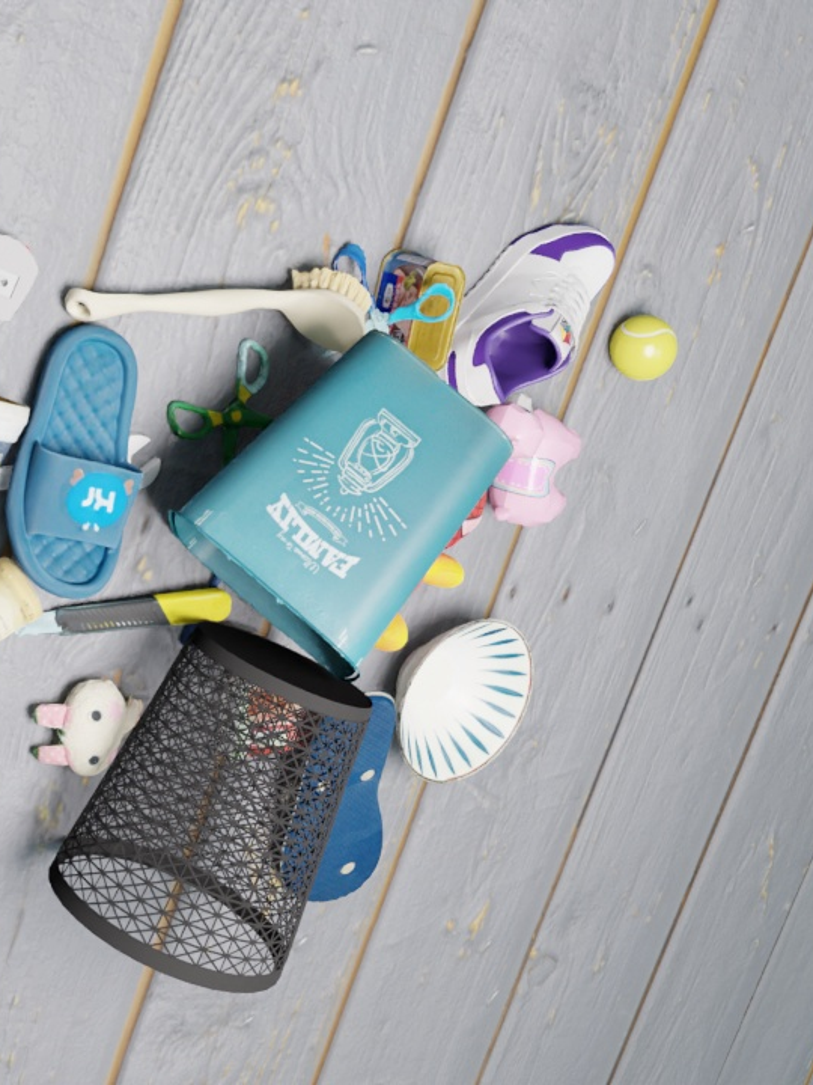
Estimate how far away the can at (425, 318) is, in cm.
121.7
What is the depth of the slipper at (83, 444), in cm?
106.5
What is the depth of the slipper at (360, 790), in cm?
135.3
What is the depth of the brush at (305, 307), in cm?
111.1
